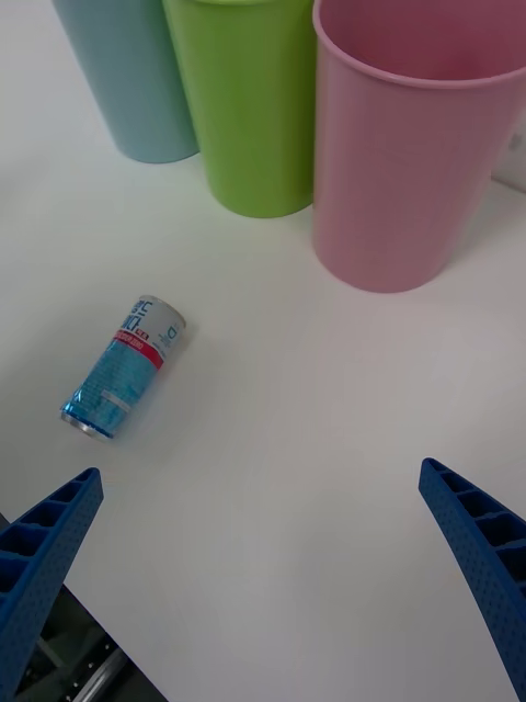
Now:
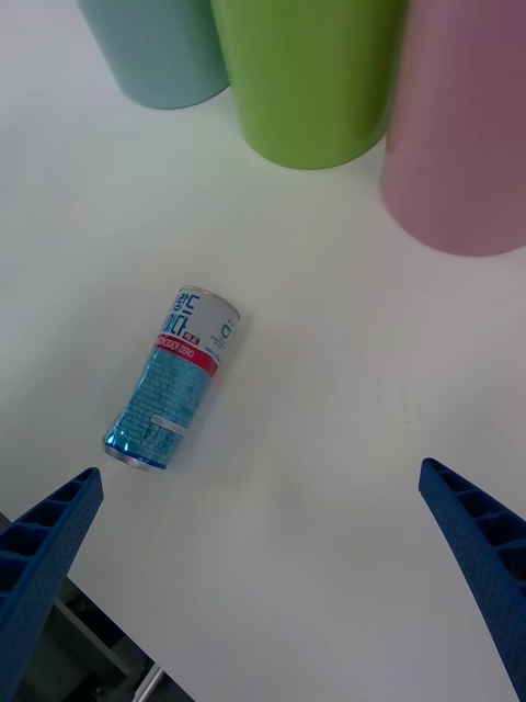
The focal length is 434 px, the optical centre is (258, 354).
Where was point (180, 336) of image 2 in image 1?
[133, 331]
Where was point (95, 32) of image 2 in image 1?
[98, 101]
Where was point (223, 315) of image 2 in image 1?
[170, 319]
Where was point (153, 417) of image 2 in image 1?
[103, 392]
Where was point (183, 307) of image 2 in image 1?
[139, 310]
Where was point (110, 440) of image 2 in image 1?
[66, 408]
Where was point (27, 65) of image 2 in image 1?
[42, 120]
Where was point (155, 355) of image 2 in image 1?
[111, 345]
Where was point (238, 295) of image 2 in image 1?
[188, 310]
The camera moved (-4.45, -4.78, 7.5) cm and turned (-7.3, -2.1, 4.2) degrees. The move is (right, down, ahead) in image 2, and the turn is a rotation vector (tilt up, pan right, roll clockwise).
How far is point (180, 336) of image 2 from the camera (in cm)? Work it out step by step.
In image 1: (133, 331)
Lens distortion: small
Corrected for the turn = (133, 331) rotated by (7.3, 2.1, -4.2) degrees = (145, 284)
Parallax in y = 284 - 336 = -52 px
Pixels from centre = 284 - 354 = -70 px
Depth = (focal length × move down - pixels from centre × move ahead) / parallax = (434 × (-4.78) - (-70) × 7.5) / (-52) = (-2074.52 - (-525)) / (-52) = -1549.52 / (-52) = 29.8 cm
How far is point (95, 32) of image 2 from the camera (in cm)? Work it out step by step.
In image 1: (98, 101)
Lens distortion: too large to triangulate
Estimated depth ≈ 39.6 cm
